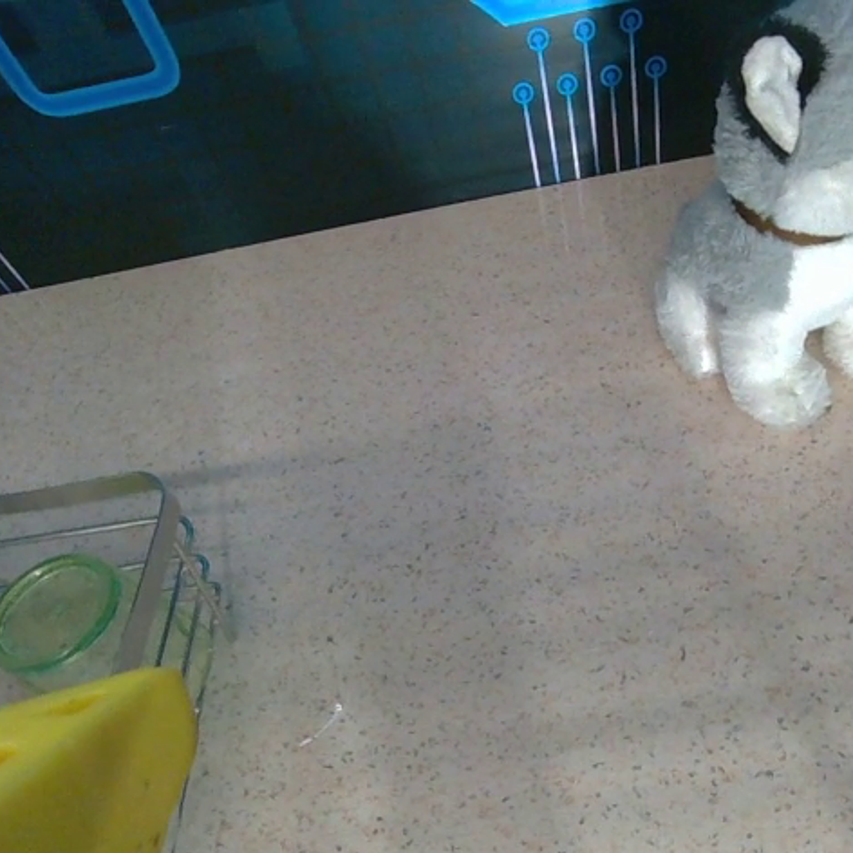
Please say distance from gripper finger tip until the plush toy near column 819, row 217. Answer: 31.3 cm.
if the hand moves 9 cm straight ahead, does it still fall short of the green cup near column 56, row 615
True or false? Answer: True.
Looking at the image, does the green cup near column 56, row 615 sit to the right of the end effector? True or false? Answer: False.
